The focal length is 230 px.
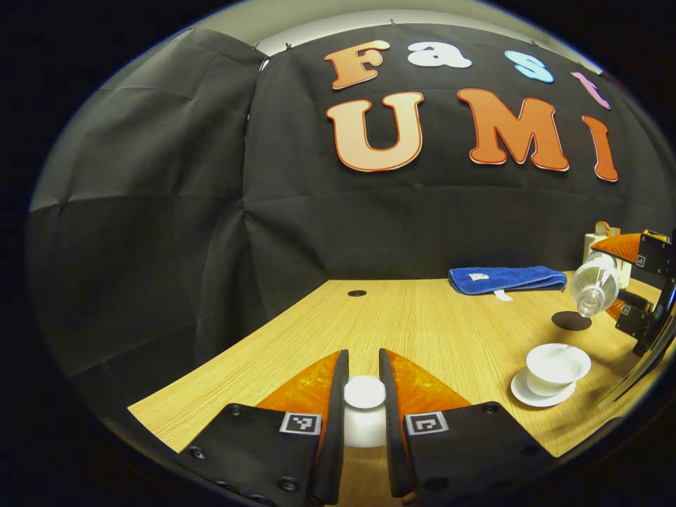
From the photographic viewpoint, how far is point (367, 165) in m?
0.642

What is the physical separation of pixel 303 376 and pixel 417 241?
62.4cm

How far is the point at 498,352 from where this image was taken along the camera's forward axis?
0.251 meters

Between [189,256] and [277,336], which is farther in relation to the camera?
[189,256]

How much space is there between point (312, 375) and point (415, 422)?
6.7cm

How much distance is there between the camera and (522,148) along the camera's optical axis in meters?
0.427

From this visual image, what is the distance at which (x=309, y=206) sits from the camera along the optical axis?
28.18 inches

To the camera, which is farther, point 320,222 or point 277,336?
point 320,222

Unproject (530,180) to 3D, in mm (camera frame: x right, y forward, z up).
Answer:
(561, 451, 253)

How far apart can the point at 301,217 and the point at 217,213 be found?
0.893ft

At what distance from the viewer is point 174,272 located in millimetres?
459

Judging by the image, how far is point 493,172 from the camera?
1.645 feet

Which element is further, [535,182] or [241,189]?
[241,189]

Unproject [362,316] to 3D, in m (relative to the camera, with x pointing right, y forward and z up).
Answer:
(0.051, 0.473, -0.157)

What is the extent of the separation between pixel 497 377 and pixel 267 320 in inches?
30.03

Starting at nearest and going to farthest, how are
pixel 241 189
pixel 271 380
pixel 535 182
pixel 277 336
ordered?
pixel 271 380
pixel 277 336
pixel 535 182
pixel 241 189

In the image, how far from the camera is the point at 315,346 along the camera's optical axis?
0.356 meters

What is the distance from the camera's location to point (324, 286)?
721 mm

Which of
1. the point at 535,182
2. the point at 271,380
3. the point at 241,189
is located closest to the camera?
the point at 271,380

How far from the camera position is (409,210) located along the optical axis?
641 mm

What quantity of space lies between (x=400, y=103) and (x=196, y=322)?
0.941 meters

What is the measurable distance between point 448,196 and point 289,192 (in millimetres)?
499

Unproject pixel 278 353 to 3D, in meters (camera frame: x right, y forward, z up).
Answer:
(-0.102, 0.330, -0.185)
